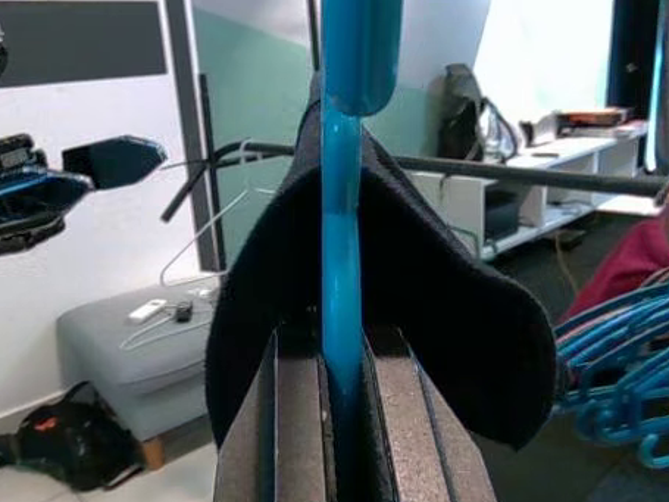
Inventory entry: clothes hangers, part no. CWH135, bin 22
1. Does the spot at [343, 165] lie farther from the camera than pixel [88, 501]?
Nope
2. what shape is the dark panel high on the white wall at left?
Rectangular
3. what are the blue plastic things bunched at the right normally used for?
They're hangers, used for hanging up clothes.
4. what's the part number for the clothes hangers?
CWH135
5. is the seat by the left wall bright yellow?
No, it's grey.
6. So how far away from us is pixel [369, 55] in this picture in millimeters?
88 mm
